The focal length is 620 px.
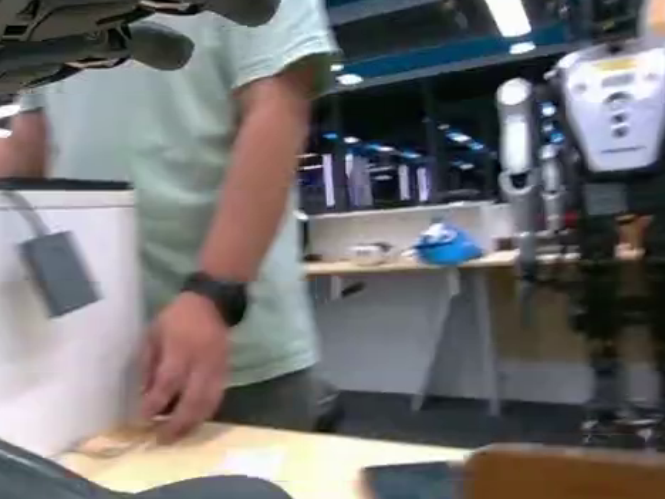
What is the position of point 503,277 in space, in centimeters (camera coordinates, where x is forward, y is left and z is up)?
(284.4, -74.5, -12.3)

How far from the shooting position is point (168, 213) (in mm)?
707

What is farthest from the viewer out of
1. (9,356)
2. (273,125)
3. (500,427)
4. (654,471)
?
(500,427)

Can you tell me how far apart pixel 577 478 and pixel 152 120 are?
25.51 inches

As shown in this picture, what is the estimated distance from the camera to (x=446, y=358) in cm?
302.1

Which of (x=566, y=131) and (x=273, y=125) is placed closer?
(x=273, y=125)

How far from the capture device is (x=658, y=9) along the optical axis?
1853 millimetres

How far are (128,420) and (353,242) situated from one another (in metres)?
2.428

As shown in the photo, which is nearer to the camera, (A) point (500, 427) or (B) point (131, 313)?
(B) point (131, 313)

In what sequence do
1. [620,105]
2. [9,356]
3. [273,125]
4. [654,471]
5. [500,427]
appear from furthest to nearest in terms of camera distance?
[500,427]
[620,105]
[273,125]
[9,356]
[654,471]

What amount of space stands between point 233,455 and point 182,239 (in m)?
0.276

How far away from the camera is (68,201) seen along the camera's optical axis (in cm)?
55.9

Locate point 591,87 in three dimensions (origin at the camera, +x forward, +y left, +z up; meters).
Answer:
(1.904, -0.756, 0.480)

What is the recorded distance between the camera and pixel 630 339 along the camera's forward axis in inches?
83.55

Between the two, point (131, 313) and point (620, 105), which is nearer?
point (131, 313)

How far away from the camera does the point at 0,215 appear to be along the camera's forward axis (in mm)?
488

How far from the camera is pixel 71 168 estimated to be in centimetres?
75.8

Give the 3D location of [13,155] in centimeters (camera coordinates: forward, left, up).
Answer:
(89.6, 49.3, 14.5)

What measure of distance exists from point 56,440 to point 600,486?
1.655 ft

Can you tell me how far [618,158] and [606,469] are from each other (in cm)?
190.6

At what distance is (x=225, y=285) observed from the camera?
61.7 centimetres

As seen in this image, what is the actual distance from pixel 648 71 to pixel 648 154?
234 millimetres

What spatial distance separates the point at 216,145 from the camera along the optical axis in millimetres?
717
